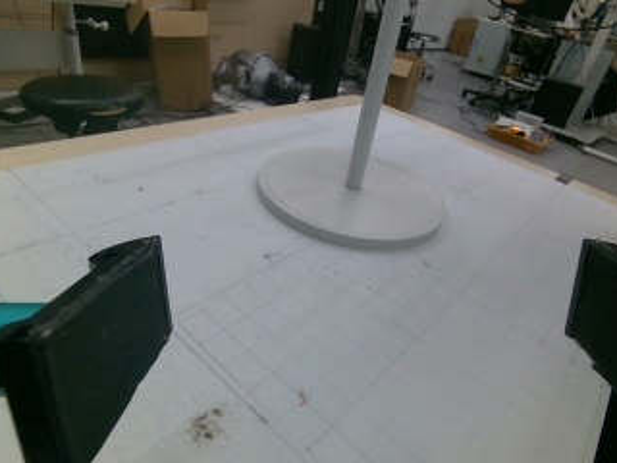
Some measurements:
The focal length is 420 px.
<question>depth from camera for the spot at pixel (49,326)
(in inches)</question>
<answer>2.2 in</answer>
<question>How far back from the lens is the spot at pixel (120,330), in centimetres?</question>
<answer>7.0 cm</answer>
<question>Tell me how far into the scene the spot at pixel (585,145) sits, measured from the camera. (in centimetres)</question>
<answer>308.9 cm</answer>
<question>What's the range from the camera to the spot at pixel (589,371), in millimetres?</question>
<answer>301 mm</answer>
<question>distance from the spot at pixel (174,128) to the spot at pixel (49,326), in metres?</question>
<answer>0.541 m</answer>
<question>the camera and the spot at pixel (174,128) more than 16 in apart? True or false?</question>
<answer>true</answer>
